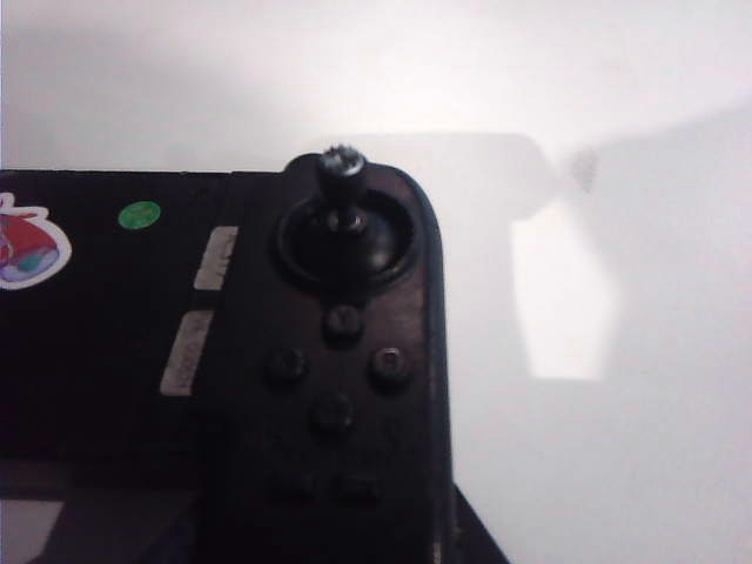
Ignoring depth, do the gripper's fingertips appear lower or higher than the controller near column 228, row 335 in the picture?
In the picture, the gripper's fingertips appear lower than the controller near column 228, row 335.
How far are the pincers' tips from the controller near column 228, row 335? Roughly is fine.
Distance from the claw tips to the controller near column 228, row 335 is estimated at 3 centimeters.
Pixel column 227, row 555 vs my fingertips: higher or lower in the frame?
In the frame, pixel column 227, row 555 appears lower than the fingertips.
